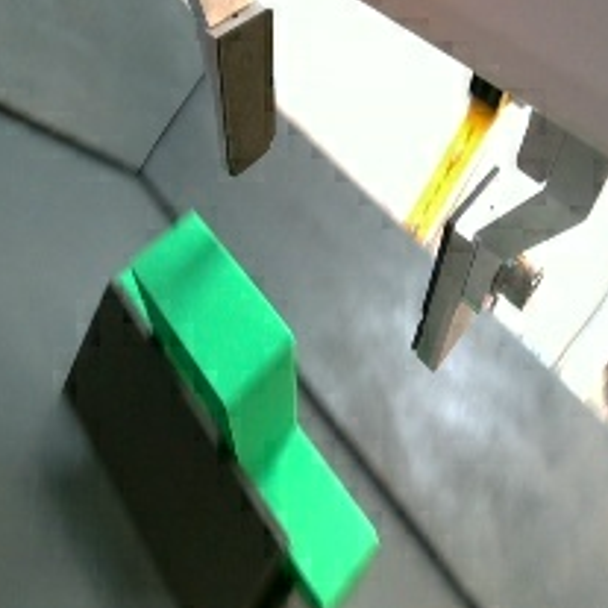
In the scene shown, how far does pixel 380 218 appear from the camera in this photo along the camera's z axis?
523 mm

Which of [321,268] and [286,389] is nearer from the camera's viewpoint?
[286,389]

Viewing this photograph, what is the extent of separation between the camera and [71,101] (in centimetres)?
45.5

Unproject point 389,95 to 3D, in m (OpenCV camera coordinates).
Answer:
(0.196, -0.360, 1.071)

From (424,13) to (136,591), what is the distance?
0.557ft

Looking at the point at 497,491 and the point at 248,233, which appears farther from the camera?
the point at 248,233

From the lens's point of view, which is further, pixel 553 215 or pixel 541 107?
pixel 553 215

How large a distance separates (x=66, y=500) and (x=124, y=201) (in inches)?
12.75

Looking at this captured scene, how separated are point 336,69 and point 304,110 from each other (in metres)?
0.10

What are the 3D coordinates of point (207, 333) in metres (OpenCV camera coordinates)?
(-0.033, 0.008, 0.158)

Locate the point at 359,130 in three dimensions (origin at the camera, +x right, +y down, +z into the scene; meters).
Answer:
(0.130, -0.303, 1.085)

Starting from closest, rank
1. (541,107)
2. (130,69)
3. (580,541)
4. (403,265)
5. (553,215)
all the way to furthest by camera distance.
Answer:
(541,107) → (553,215) → (580,541) → (403,265) → (130,69)

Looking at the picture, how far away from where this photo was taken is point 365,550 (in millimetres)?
179

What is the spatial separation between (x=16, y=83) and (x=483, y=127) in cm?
48.4

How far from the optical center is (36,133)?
42.1cm

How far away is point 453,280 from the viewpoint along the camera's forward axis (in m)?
0.11

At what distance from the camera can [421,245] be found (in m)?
0.51

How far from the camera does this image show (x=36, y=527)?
6.24 inches

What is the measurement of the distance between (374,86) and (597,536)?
87.2 cm

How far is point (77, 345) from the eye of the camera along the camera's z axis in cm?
24.6

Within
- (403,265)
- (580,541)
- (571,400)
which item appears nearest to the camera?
(580,541)

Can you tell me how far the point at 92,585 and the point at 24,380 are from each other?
0.276 feet

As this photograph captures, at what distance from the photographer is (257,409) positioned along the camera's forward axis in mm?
163
